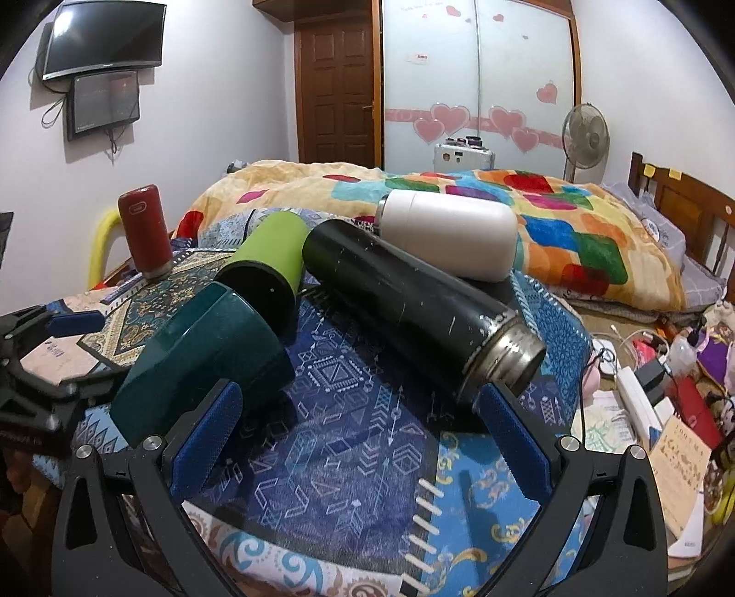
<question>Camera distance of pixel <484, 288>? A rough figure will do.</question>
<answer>26 cm.</answer>
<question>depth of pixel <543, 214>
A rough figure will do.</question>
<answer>62 cm.</answer>
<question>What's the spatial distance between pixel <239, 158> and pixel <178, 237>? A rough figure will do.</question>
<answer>149 cm.</answer>
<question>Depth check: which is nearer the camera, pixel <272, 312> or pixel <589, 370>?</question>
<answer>Pixel <272, 312>.</answer>
